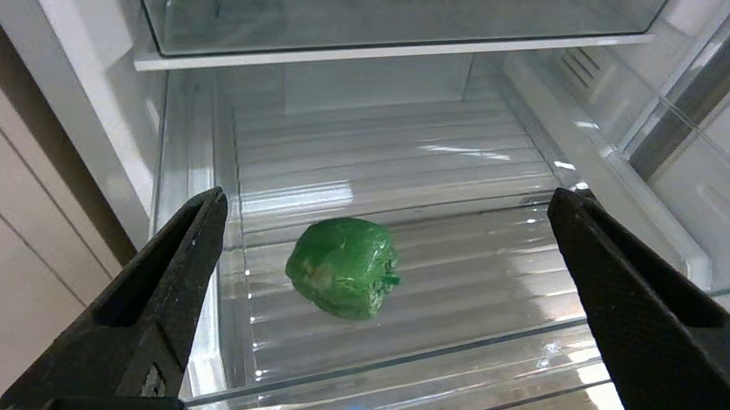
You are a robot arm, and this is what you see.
<question>Depth to the surface at <246, 116>, please. [cm] Roughly is fine. Answer in JSON.</question>
<answer>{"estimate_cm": 46}</answer>
<question>What is the depth value of the green pepper at <344, 267>? [cm] Roughly is fine. Answer in JSON.</question>
<answer>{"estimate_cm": 29}</answer>
<question>Is the distance from the camera to the surface at <448, 21> smaller than the distance from the camera to the surface at <263, 132>? Answer in JSON.</question>
<answer>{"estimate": true}</answer>
<question>Please verify whether the lens is less than 80 cm from the surface at <643, 124>. Answer in JSON.</question>
<answer>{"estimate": true}</answer>
<question>Check: the surface at <543, 0> nearer than 61 cm to camera? Answer in JSON.</question>
<answer>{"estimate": true}</answer>
<question>Under 60 cm from the camera, the surface at <81, 30>? Answer in JSON.</question>
<answer>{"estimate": true}</answer>
<question>how far away is the surface at <656, 78> from the camera in this shot
[cm] Roughly is fine. Answer in JSON.</question>
<answer>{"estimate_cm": 37}</answer>
